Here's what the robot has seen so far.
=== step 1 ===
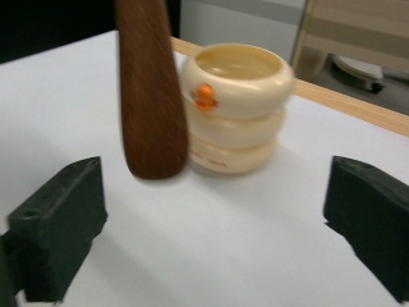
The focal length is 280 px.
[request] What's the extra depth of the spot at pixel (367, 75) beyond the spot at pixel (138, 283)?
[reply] approx. 1.52 metres
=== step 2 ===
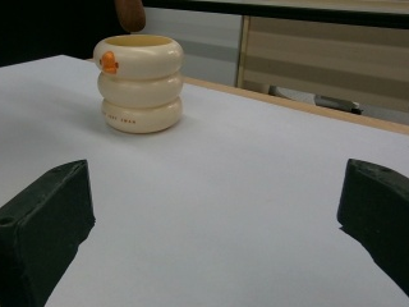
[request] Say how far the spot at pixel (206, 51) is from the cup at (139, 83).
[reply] approx. 1.38 metres
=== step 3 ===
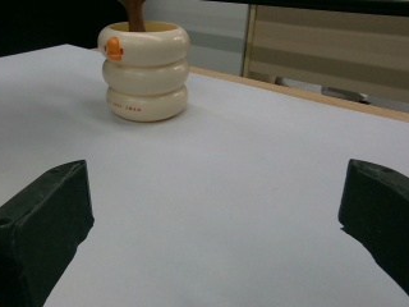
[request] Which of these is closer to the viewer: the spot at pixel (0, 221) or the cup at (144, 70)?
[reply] the spot at pixel (0, 221)
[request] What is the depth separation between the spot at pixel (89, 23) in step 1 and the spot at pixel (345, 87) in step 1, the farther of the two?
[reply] approx. 0.89 metres
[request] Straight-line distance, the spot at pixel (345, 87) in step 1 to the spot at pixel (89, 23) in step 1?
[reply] approx. 1.52 metres
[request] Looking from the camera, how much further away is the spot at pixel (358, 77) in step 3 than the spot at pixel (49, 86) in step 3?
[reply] approx. 0.89 metres
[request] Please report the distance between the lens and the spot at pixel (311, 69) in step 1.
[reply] approx. 1.73 metres
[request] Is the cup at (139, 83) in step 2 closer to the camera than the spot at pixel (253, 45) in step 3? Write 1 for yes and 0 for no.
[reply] 1
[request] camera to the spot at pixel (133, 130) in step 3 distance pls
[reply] approx. 0.31 metres
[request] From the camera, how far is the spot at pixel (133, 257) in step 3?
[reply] approx. 0.17 metres
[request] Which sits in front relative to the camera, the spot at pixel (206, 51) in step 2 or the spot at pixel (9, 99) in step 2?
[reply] the spot at pixel (9, 99) in step 2
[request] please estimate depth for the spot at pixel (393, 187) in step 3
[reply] approx. 0.08 metres
